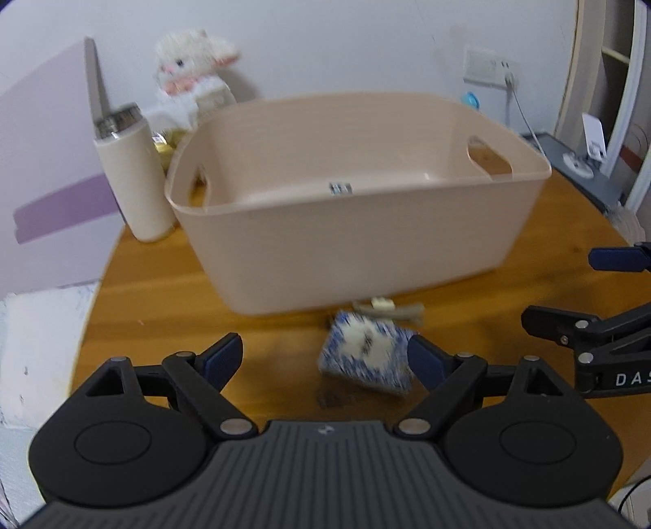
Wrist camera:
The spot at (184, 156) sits 21.7cm from the camera.
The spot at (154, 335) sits 22.9cm from the camera.
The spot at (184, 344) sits 22.3cm from the camera.
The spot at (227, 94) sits 43.0cm from the camera.
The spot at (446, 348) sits 21.6cm from the camera.
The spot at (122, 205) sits 27.8cm from the camera.
